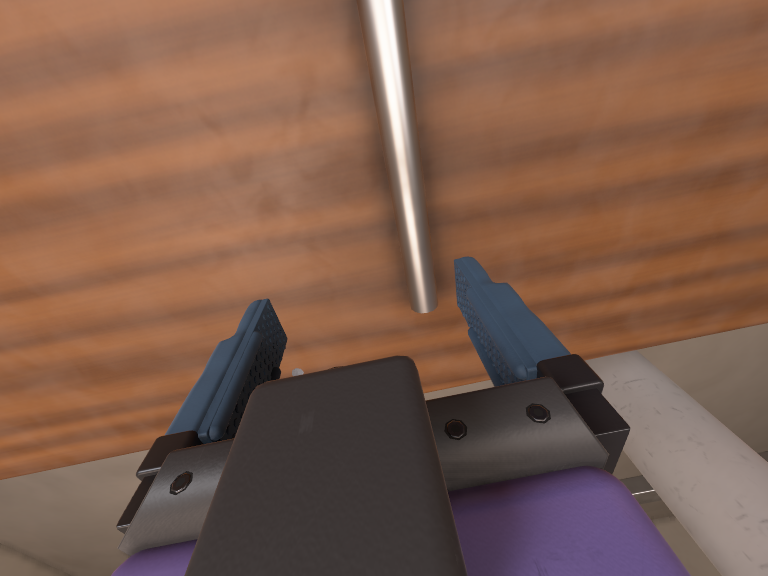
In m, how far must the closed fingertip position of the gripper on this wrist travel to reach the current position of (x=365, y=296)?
0.125

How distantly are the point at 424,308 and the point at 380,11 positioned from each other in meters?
0.200

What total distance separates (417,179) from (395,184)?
0.62 inches

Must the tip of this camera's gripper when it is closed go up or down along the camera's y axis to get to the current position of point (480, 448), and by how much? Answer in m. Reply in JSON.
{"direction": "down", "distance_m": 0.025}

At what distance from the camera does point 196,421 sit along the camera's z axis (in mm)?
91

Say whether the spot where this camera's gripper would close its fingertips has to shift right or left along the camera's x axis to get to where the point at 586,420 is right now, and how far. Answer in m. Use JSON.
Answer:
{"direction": "right", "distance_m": 0.057}

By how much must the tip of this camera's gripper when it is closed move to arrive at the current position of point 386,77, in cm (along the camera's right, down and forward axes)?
(1.1, -13.1, 1.8)

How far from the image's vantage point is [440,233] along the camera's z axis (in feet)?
0.840

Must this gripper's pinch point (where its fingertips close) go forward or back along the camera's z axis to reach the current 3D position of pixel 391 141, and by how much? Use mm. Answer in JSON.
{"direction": "forward", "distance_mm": 37}

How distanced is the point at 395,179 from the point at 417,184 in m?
0.016

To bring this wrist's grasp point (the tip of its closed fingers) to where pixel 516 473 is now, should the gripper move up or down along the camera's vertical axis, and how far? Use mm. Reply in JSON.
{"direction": "down", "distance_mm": 27}

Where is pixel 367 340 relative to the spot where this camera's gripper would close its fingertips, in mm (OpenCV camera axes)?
(-8, 48, 153)

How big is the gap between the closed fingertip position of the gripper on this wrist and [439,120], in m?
0.145

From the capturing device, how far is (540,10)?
0.186m

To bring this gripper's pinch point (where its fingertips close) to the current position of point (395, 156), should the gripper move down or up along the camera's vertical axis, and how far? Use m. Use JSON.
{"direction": "up", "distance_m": 0.094}

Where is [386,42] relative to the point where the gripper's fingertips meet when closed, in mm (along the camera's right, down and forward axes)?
(11, -144, 9)

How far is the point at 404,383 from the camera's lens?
0.050 m

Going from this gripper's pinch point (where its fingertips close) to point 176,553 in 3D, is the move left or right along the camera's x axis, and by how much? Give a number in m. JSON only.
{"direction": "left", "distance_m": 0.028}

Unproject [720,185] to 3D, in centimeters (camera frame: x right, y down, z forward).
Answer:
(28.8, -8.8, 25.6)

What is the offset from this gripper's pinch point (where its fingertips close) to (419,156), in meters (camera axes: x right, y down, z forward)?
(0.034, -0.097, 0.046)
